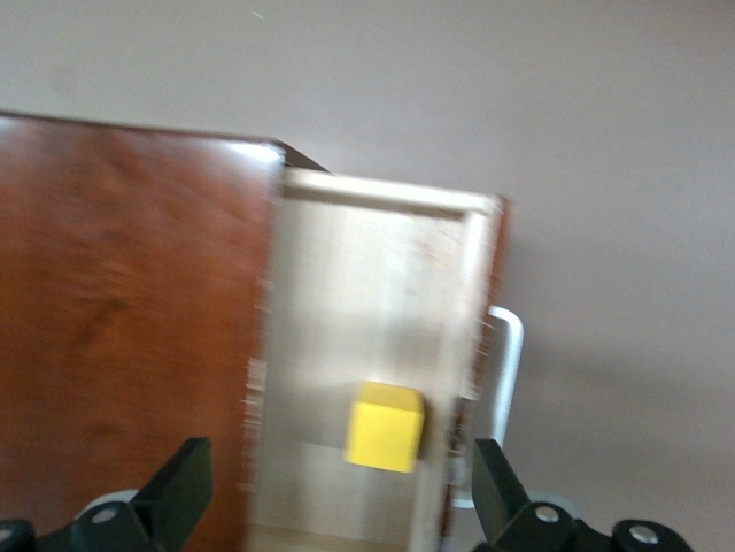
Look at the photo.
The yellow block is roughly 54 mm across.
